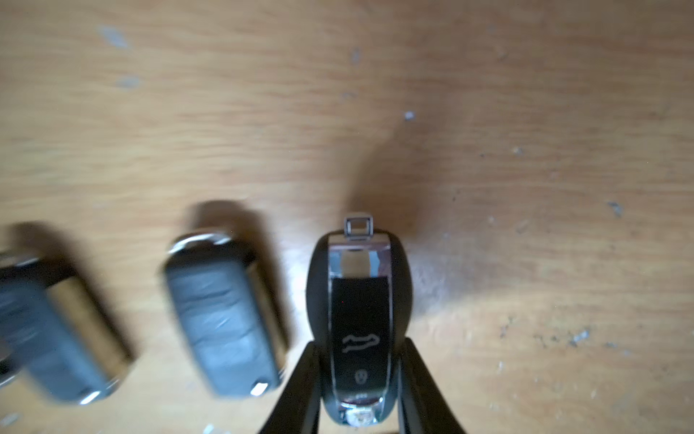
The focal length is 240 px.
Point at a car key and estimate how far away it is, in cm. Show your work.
Location: (220, 296)
Opposite edges: (197, 230), (254, 395)
Apparent span = sqrt((254 - 197)^2 + (395 - 230)^2) = 175 px
Physical span: about 6.6 cm
Distance = focal length * physical span / apparent span = 240 * 6.6 / 175 = 9.1 cm
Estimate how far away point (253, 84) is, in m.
0.075
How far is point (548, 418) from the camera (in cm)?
12.3
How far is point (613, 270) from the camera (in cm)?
9.3
